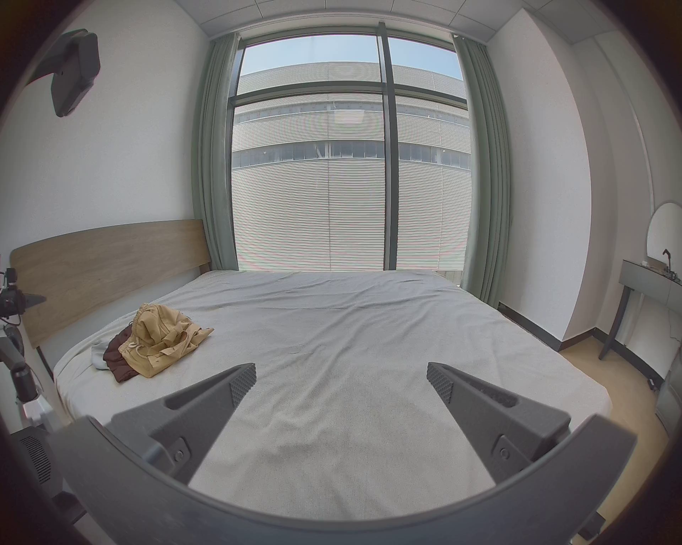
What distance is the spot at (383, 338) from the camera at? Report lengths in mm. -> About 598mm.
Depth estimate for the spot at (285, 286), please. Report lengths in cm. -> Around 111cm.
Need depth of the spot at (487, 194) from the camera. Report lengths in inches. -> 48in or so.
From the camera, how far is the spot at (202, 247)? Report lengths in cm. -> Somewhere near 136cm.
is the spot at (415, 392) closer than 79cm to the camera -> yes
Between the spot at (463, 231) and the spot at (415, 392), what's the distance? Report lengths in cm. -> I'd say 154cm.
